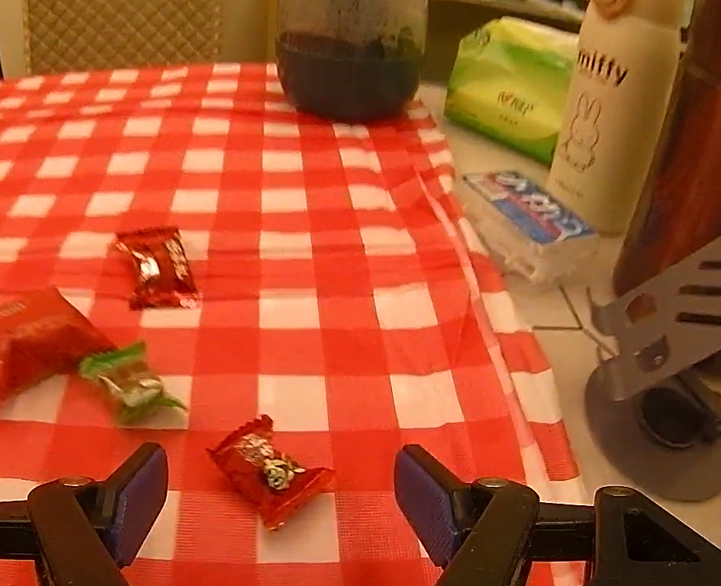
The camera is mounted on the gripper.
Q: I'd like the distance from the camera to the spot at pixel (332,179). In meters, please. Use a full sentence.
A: From the lens, the spot at pixel (332,179) is about 0.376 m away.
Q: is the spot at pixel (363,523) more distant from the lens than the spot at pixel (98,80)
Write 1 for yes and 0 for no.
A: 0
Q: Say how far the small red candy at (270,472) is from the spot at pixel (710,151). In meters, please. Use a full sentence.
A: Going straight from the small red candy at (270,472) to the spot at pixel (710,151) covers 0.248 m.
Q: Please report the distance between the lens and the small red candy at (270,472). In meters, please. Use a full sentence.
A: Measured from the camera, the small red candy at (270,472) is 0.181 m away.
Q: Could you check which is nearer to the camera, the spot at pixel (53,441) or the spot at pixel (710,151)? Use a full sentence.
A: Weighing the spot at pixel (53,441) against the spot at pixel (710,151) for camera distance, the nearer is the spot at pixel (53,441).
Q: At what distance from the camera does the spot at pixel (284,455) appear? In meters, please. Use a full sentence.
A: From the viewpoint of this photo, the spot at pixel (284,455) is 0.188 m away.
